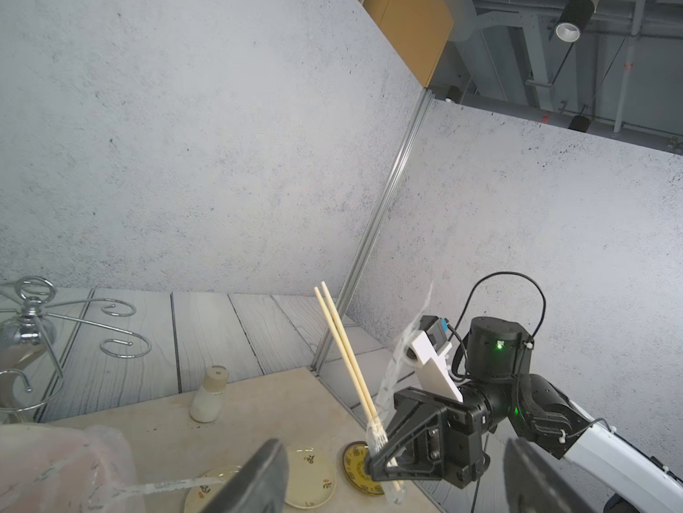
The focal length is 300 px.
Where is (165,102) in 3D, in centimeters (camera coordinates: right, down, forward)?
(-27.7, -22.9, 55.6)

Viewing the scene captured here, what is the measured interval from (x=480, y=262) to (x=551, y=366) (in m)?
0.291

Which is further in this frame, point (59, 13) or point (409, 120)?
point (409, 120)

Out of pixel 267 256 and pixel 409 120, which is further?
pixel 409 120

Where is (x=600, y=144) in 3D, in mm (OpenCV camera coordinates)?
(587, -240, 620)

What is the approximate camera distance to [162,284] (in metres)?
0.683

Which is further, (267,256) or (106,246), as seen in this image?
(267,256)

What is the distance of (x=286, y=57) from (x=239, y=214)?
0.315 m

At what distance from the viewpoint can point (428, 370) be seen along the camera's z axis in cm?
29.2

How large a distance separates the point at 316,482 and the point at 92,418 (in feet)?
1.512

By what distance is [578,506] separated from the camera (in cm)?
5.5

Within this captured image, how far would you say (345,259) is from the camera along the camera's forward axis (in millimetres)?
1024

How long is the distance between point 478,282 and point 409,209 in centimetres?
31.4

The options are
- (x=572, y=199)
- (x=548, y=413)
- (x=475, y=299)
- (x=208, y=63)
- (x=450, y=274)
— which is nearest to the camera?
(x=548, y=413)

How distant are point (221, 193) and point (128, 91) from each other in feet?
0.665

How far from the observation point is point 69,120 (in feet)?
1.645

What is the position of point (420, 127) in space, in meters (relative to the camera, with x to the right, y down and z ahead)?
(0.255, -0.377, 0.947)

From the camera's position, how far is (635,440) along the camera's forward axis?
515 millimetres

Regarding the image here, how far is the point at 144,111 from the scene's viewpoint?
1.789 ft

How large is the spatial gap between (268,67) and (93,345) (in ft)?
1.963

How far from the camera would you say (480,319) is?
1.119 ft

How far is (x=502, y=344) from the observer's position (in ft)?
1.012

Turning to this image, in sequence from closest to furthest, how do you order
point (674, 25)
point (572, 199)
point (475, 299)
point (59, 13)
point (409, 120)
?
point (59, 13)
point (572, 199)
point (475, 299)
point (409, 120)
point (674, 25)
